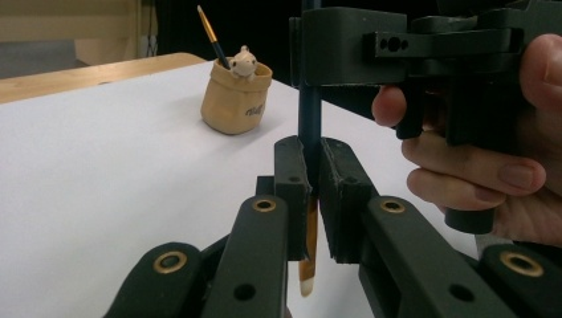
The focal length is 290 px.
Prompt: What distance is the point at <24, 160> from the camera at? [inches]
Response: 9.6 inches

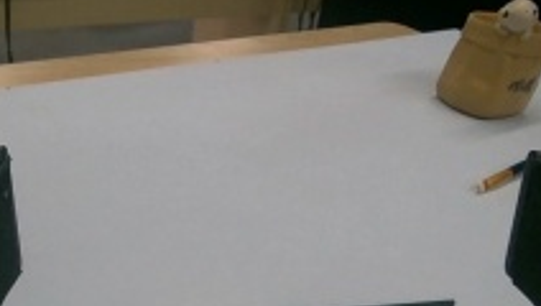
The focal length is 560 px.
Prompt: What distance is the point at <72, 156> from the camera at? [inches]
Response: 13.5 inches

